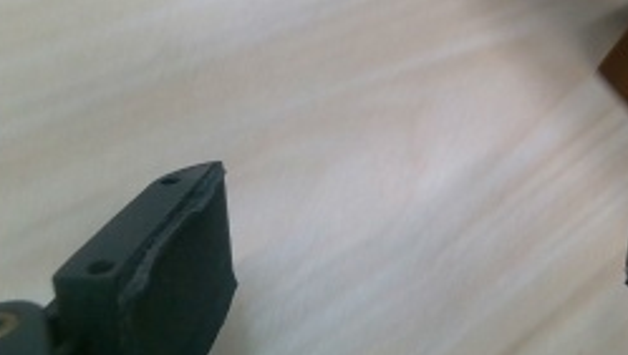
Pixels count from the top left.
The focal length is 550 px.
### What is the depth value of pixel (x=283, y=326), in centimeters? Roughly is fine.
Estimated at 12 cm.

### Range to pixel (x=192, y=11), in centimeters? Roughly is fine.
Depth: 16 cm.

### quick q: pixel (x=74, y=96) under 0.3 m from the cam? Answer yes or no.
yes

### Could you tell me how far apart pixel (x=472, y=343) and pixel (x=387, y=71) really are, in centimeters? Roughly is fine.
~8 cm

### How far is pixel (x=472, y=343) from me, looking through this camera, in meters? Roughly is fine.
Estimated at 0.12 m.

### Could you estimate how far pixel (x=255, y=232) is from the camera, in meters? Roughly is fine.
0.13 m from the camera.

